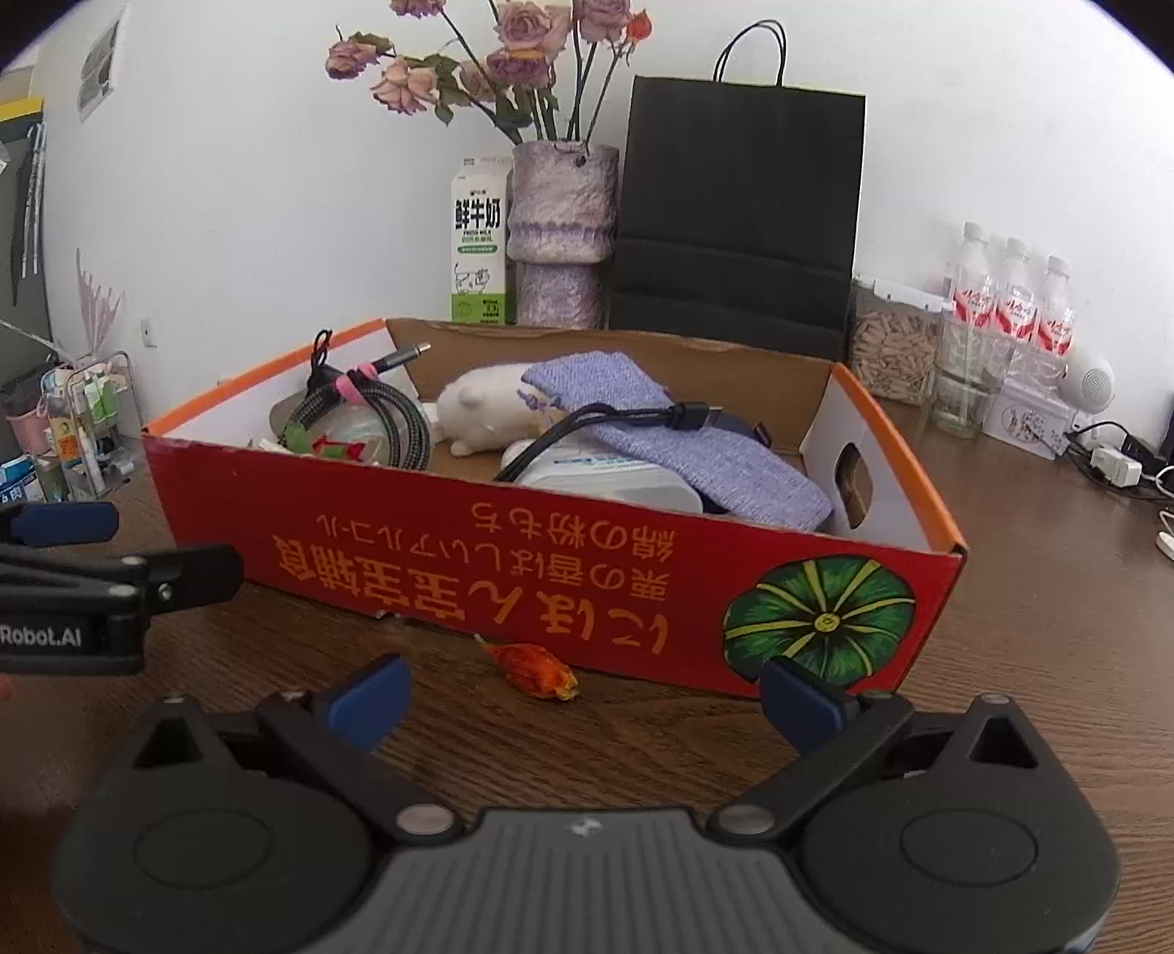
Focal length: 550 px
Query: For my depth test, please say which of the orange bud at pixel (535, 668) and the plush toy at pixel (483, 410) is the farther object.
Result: I think the plush toy.
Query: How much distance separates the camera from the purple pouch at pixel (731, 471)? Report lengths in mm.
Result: 230 mm or so.
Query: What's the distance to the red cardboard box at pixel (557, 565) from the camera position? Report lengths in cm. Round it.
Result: The depth is 16 cm.
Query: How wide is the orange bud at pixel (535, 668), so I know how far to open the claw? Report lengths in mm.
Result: I'd put it at 16 mm.
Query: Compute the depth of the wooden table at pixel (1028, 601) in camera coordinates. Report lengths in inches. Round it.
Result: 9 in, roughly.
